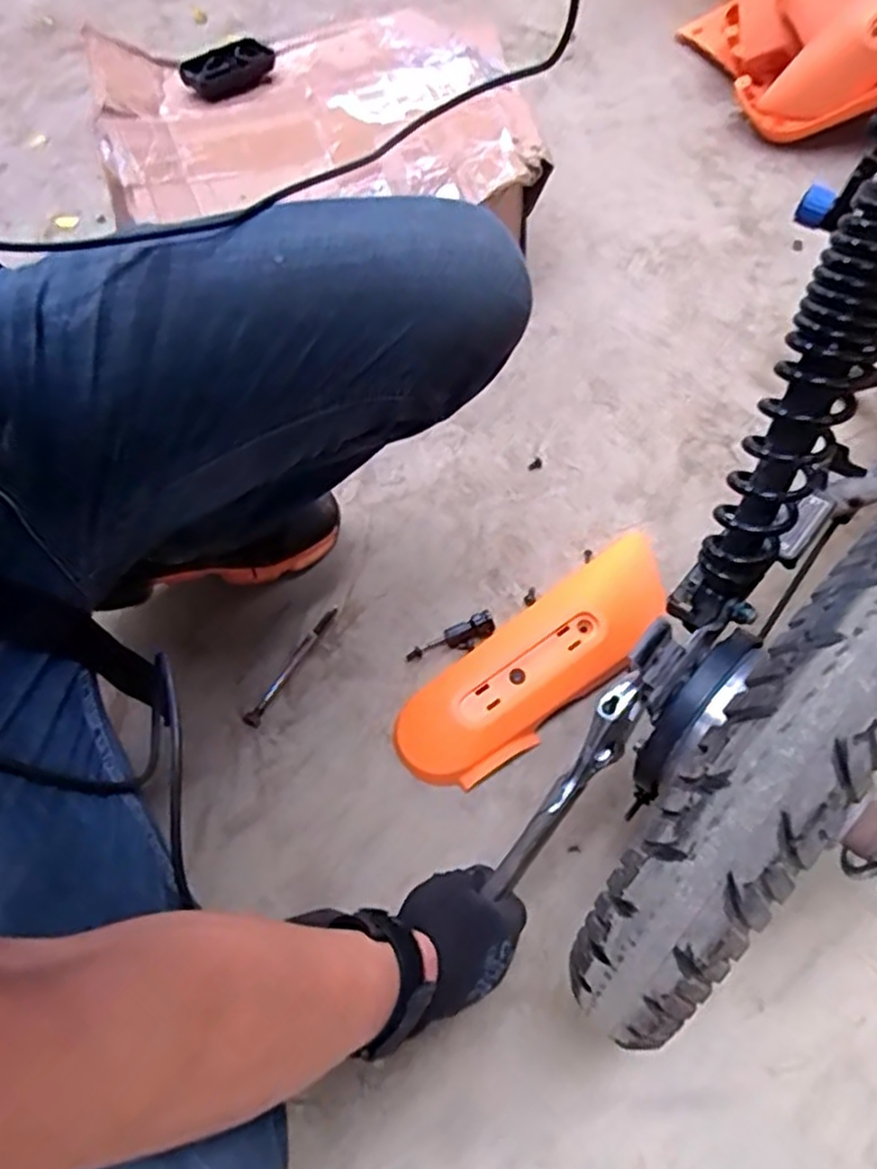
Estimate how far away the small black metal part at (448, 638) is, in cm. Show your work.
Endpoints: (407, 662), (493, 617)
Actual span ≈ 9.6 cm
Span in the image = √((493 − 407)² + (662 − 617)²) = 97 px
Focal length ≈ 720 px
Distance = focal length × actual span / span in the image = 720 × 9.6 / 97 = 71.3 cm
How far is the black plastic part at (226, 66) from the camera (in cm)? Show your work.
Endpoints: (185, 85), (274, 50)
Actual span ≈ 10.9 cm
Span in the image = √((274 − 185)² + (85 − 50)²) = 96 px
Distance = focal length × actual span / span in the image = 720 × 10.9 / 96 = 81.8 cm
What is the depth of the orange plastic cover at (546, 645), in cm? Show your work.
Endpoints: (402, 765), (658, 564)
Actual span ≈ 31.0 cm
Span in the image = √((658 − 402)² + (765 − 564)²) = 325 px
Distance = focal length × actual span / span in the image = 720 × 31.0 / 325 = 68.7 cm
